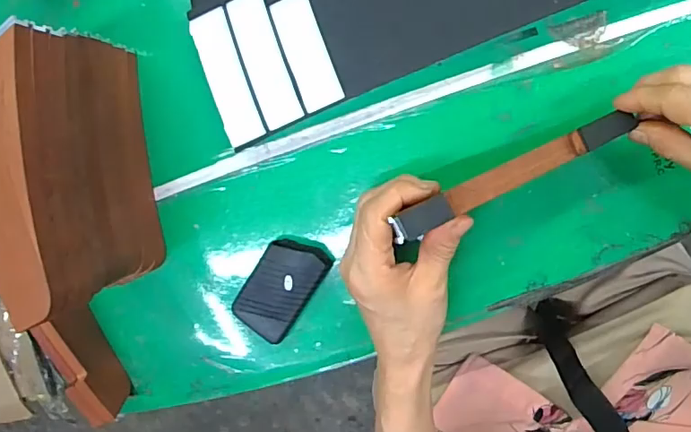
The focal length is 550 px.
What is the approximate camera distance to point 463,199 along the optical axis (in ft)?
0.961

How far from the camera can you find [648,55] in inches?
12.39

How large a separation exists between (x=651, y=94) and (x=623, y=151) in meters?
0.077

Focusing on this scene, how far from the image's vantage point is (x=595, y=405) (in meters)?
0.371

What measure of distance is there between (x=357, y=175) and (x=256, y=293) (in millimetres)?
106

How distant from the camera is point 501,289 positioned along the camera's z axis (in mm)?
355

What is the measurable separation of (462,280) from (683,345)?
0.218m

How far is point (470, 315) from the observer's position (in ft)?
1.189

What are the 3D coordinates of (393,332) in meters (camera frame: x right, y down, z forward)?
(0.024, 0.067, 0.314)

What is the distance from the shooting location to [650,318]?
42.7cm

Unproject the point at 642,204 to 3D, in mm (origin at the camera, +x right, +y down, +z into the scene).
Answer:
(196, -3, 331)

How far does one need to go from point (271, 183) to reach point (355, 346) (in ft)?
0.405

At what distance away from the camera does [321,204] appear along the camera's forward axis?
1.217ft

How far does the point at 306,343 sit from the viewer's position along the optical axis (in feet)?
1.268

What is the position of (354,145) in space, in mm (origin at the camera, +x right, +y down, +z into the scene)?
(6, -46, 359)

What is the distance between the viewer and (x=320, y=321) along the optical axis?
0.384m
